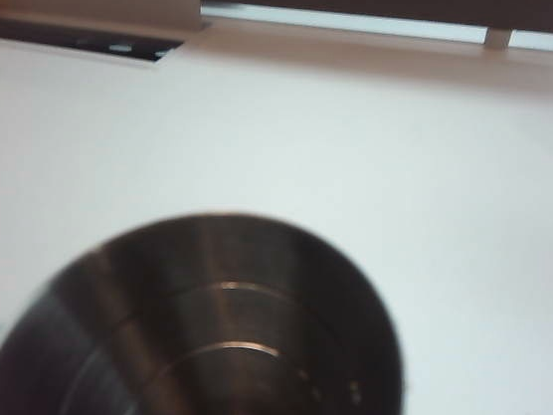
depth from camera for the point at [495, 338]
8.1in.

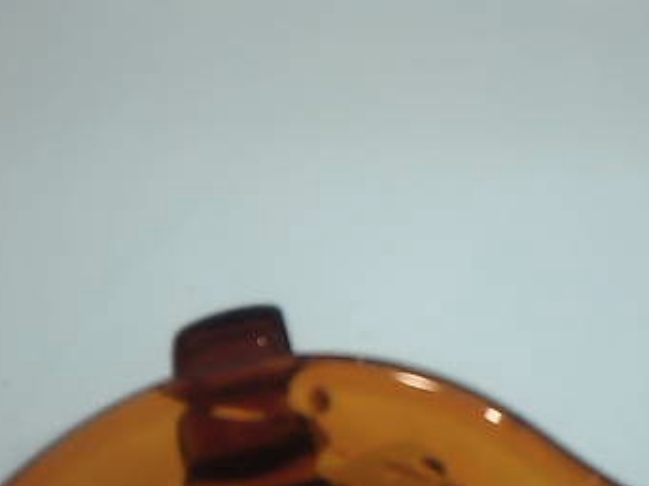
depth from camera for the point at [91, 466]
3.2in.

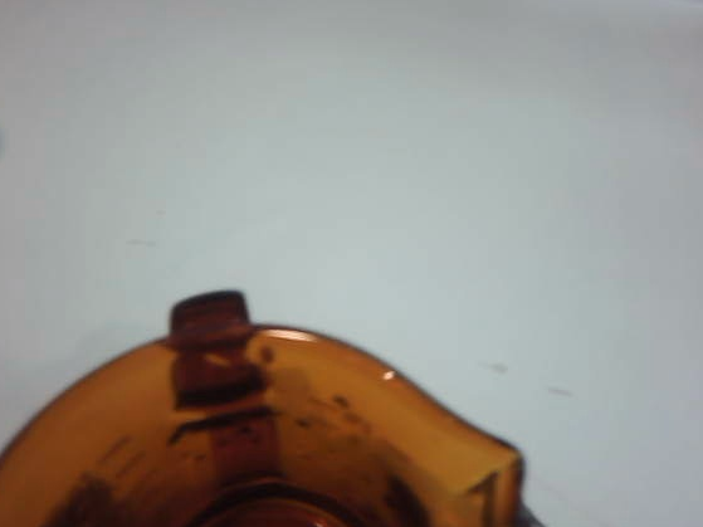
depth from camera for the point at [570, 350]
5.9in.

